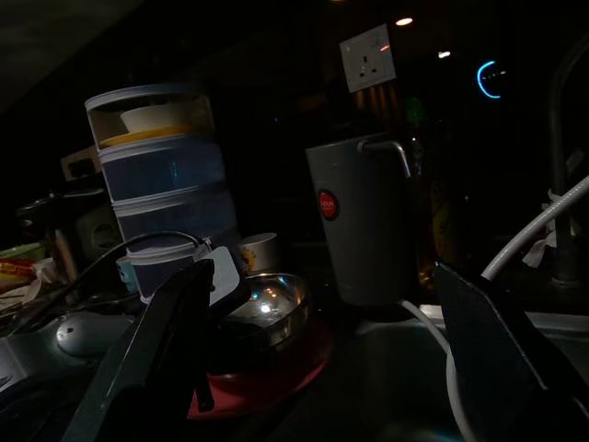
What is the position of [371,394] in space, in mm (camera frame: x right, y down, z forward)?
(105, 238, 484)

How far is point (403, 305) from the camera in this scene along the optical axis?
0.508 metres

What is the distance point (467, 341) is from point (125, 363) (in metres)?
0.076

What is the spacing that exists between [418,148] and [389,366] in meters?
0.298

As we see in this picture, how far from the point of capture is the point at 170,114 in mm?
717

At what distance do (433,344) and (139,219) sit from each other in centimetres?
55.3

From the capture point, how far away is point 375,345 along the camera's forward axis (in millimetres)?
503

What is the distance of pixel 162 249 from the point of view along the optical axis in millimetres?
708

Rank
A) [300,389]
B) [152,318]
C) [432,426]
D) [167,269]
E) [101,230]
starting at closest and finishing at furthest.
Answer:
1. [152,318]
2. [300,389]
3. [432,426]
4. [167,269]
5. [101,230]

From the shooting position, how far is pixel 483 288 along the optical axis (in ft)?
0.282

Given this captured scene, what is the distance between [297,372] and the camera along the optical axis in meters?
0.387

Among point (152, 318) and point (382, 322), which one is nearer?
point (152, 318)

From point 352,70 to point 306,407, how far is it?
482 mm

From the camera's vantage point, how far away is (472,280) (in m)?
0.090

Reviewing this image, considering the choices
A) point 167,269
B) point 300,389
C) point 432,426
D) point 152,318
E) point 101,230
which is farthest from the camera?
point 101,230

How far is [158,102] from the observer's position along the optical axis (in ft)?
2.345

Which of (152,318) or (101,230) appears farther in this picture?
(101,230)

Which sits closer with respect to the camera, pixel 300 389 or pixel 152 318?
pixel 152 318

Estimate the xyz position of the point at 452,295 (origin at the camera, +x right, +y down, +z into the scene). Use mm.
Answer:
(42, 21, 97)

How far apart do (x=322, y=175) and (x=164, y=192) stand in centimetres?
34.5

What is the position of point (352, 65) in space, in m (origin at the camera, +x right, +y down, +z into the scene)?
(0.097, -0.233, 0.585)

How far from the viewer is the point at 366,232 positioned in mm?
493

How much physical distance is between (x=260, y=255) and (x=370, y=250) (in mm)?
266
